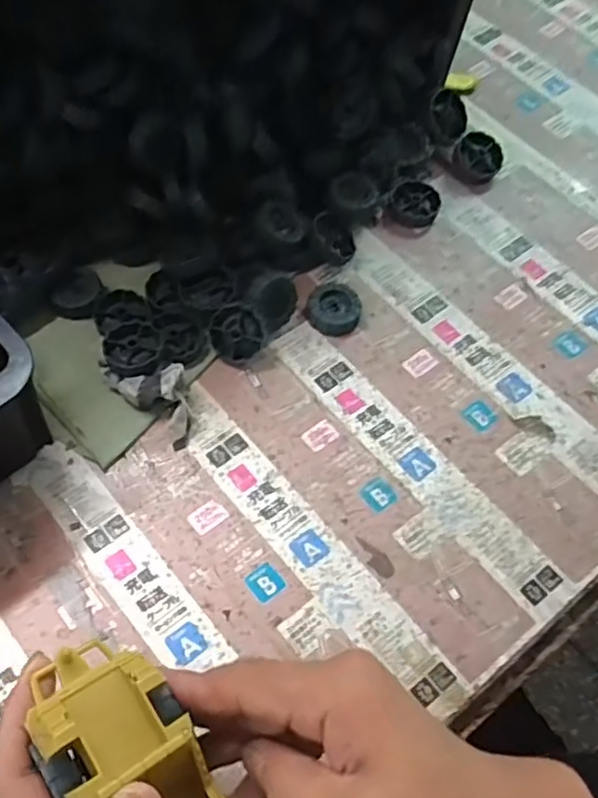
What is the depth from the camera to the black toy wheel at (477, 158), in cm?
52.9
